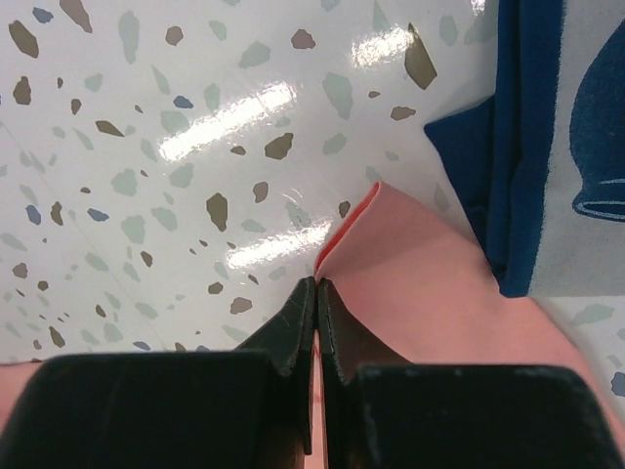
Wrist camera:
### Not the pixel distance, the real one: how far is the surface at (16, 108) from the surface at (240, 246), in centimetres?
The straight-line distance between the surface at (16, 108) and the surface at (240, 246) is 15.9 cm.

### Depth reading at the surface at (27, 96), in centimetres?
The estimated depth of the surface at (27, 96) from the camera is 22.4 cm.

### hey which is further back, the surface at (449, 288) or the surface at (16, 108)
Of the pair the surface at (449, 288) and the surface at (16, 108), the one farther out is the surface at (16, 108).

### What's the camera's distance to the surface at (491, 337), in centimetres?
The range from the camera to the surface at (491, 337) is 20.6 cm.

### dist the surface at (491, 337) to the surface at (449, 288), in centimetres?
The estimated distance from the surface at (449, 288) to the surface at (491, 337) is 3.9 cm.

